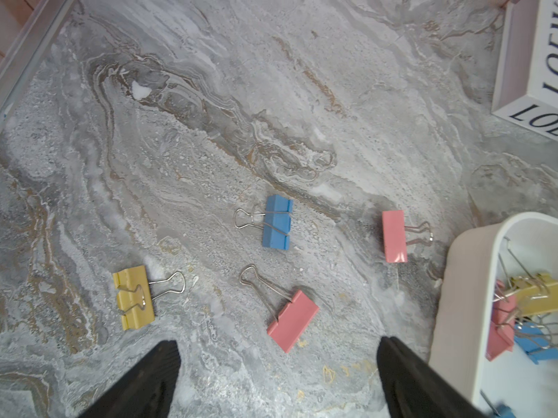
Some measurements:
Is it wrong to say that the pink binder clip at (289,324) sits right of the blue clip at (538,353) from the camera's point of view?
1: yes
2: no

1

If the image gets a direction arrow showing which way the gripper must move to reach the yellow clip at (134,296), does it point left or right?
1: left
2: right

1

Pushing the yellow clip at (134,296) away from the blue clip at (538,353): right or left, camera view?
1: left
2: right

1

